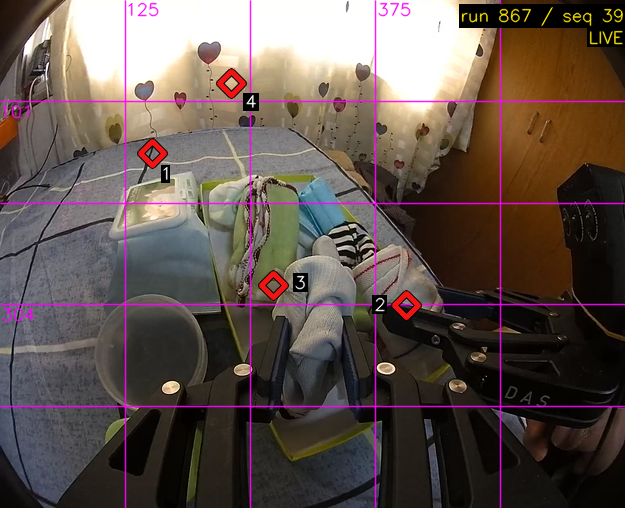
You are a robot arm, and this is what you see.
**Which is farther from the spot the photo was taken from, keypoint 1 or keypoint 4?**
Keypoint 4.

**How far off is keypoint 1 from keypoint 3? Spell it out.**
Thirty-nine centimetres.

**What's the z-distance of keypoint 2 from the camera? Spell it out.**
Thirteen centimetres.

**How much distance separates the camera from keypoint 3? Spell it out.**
Eighteen centimetres.

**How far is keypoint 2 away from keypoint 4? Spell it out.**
Sixty-two centimetres.

